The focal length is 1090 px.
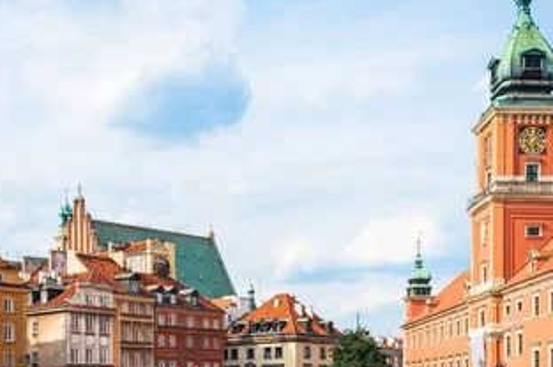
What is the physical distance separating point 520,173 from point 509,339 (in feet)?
36.5

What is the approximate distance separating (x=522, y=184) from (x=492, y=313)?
8.81 meters

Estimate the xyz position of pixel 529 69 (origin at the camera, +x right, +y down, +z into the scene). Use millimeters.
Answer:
(17024, -7684, 75371)

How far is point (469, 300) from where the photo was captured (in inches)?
3137

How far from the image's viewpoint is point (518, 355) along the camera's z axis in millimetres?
68431

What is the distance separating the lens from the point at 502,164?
242 ft

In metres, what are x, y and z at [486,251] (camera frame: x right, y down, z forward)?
(14.26, 4.64, 75.35)

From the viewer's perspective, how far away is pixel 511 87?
247 feet

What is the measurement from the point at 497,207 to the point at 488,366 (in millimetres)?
10751

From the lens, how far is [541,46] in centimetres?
7546

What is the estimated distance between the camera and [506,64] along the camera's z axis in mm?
75853

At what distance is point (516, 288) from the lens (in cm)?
6941

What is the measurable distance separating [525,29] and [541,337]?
77.7 ft

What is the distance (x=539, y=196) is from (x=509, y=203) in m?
1.98

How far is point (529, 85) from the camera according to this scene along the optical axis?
75.1 meters

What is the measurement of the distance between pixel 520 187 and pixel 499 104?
5.72m

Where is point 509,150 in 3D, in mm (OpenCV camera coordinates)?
(15398, -2148, 73638)

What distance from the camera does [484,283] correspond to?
249ft
